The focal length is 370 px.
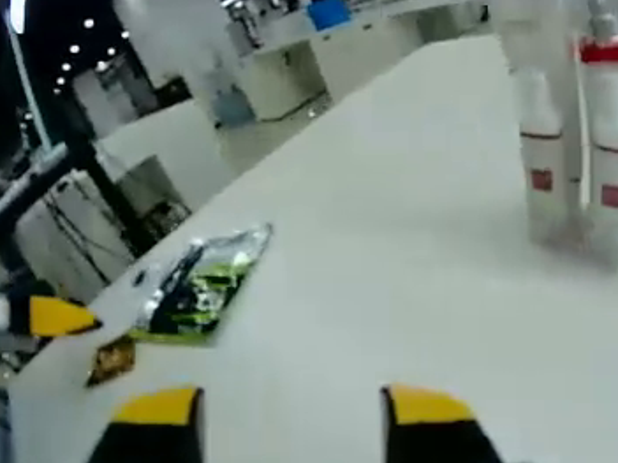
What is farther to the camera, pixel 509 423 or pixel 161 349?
pixel 161 349

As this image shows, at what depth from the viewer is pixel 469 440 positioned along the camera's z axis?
3.07 inches

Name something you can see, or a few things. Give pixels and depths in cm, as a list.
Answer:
- table (395, 266): 26.9 cm

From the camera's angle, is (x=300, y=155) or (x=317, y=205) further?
(x=300, y=155)

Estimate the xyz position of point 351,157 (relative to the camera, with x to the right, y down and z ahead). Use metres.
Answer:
(0.054, -0.094, 0.460)

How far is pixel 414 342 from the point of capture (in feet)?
0.68

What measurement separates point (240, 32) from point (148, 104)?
1.93 m

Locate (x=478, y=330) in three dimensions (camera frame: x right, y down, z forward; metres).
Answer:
(0.099, 0.058, 0.195)

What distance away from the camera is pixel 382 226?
0.32 meters

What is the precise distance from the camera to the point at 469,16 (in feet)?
12.02

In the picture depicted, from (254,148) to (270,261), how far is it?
2.95 m

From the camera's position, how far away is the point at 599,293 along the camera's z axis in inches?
6.68

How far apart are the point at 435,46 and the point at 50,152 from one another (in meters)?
0.89

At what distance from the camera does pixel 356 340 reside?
8.98 inches

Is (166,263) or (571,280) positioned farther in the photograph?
(166,263)

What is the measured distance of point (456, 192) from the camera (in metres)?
0.31

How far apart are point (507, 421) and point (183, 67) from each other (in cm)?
452.6

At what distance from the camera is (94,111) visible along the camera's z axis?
4316 mm
